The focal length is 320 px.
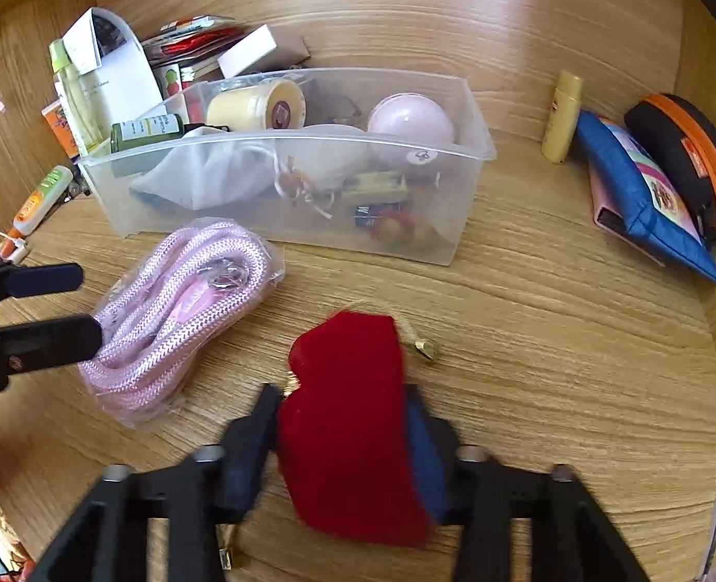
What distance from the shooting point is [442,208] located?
0.478 ft

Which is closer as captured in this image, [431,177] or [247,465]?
[247,465]

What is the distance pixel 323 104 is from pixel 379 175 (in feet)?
0.562

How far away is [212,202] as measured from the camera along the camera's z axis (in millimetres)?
172

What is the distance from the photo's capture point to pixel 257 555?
0.277 feet

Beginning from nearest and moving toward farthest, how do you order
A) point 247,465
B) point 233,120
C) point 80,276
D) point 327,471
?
point 247,465
point 327,471
point 80,276
point 233,120

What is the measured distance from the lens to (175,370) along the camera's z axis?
117 mm

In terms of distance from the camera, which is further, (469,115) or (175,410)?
(469,115)

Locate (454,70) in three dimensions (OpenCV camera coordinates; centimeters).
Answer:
(10.8, -23.9, 27.5)

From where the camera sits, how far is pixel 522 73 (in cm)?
25.0

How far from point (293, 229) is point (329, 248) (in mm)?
24

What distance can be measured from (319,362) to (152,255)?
119 millimetres

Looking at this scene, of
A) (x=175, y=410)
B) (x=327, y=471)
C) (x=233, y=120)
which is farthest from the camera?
(x=233, y=120)

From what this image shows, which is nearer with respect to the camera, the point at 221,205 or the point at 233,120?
the point at 221,205

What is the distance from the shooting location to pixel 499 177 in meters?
0.242

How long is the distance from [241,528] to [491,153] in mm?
180

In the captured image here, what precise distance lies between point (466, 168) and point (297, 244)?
108 millimetres

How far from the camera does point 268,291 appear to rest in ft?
0.480

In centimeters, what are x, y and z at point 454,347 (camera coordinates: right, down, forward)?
(4.5, 2.6, 14.3)

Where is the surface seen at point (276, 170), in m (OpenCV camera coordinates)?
(-0.039, -0.060, 0.145)

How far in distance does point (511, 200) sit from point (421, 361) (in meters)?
0.158

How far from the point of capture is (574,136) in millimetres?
244

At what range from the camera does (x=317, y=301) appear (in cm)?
16.2
